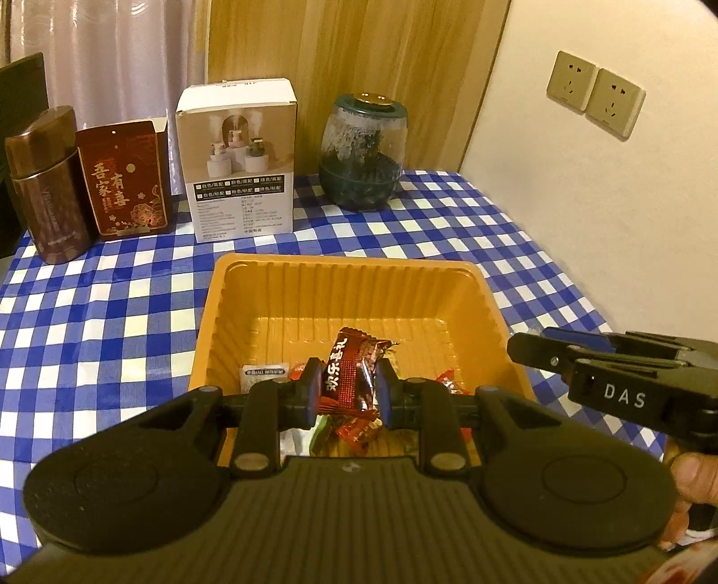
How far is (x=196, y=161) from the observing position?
0.336m

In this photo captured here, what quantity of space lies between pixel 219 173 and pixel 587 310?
21.98 inches

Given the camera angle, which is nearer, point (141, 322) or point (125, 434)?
point (125, 434)

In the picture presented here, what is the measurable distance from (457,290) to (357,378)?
0.234m

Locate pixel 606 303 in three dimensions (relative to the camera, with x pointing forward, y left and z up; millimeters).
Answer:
(420, -412, -31)

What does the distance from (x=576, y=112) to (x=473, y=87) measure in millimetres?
222

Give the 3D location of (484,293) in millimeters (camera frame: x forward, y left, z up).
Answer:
(324, -139, -10)

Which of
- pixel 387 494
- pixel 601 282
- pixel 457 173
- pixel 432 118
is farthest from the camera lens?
pixel 457 173

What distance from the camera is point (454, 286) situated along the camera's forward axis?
355 mm

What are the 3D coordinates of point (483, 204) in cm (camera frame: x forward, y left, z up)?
(60.1, -26.1, 15.4)

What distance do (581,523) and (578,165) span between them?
0.559 m

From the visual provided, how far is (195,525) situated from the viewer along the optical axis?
0.131 ft

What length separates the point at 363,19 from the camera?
388 millimetres

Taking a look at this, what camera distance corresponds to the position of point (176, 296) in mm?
348

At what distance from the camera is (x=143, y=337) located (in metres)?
0.301

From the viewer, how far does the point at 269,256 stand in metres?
0.322

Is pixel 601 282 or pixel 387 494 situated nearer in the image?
pixel 387 494

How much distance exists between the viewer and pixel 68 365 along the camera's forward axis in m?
0.250

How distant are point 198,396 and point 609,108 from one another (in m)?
0.578

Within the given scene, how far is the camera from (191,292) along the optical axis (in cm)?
35.6

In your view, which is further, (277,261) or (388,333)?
(388,333)

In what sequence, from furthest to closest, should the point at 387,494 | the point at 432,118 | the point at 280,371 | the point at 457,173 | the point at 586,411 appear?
the point at 457,173, the point at 432,118, the point at 586,411, the point at 280,371, the point at 387,494

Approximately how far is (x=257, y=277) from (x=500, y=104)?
0.559m
